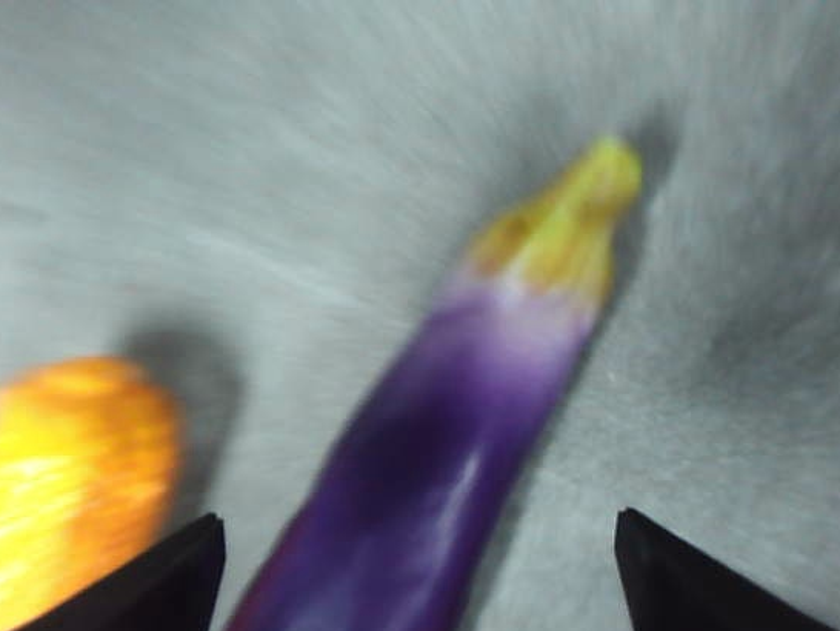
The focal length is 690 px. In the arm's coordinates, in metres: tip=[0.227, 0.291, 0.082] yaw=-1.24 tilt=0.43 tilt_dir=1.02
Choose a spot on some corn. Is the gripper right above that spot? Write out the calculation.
Corn: pixel (40, 477)
Where the gripper would land: (438, 521)
Offset right in the picture ≈ -0.092 m
Offset up in the picture ≈ 0.002 m
Picture right, in the arm's axes = (cos(yaw), sin(yaw)) = (cos(-1.24), sin(-1.24)) = (0.325, -0.946)
Picture up, in the arm's axes = (-sin(yaw), cos(yaw)) = (0.946, 0.325)
Move = offset right × picture right + offset up × picture up = -0.092 × (0.325, -0.946) + 0.002 × (0.946, 0.325) = (-0.028, 0.088) m
Goal = tip + move = (0.227, 0.291) + (-0.028, 0.088) = (0.199, 0.379) m
Length of the move = √((-0.028)² + 0.088²) = 0.092 m
Lined up (within 0.02 m)? 0.092 ≥ 0.02, so no
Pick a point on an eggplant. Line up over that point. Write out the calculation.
Eggplant: pixel (408, 524)
Where the gripper would land: (438, 521)
Offset right in the picture ≈ -0.004 m
Offset up in the picture ≈ -0.001 m
Picture right, in the arm's axes = (cos(yaw), sin(yaw)) = (cos(-1.24), sin(-1.24)) = (0.325, -0.946)
Picture up, in the arm's axes = (-sin(yaw), cos(yaw)) = (0.946, 0.325)
Move = offset right × picture right + offset up × picture up = -0.004 × (0.325, -0.946) + (-0.001) × (0.946, 0.325) = (-0.002, 0.003) m
Goal = tip + move = (0.227, 0.291) + (-0.002, 0.003) = (0.225, 0.294) m
Length of the move = √((-0.002)² + 0.003²) = 0.004 m
Lined up already (within 0.02 m)? 0.004 < 0.02, so yes
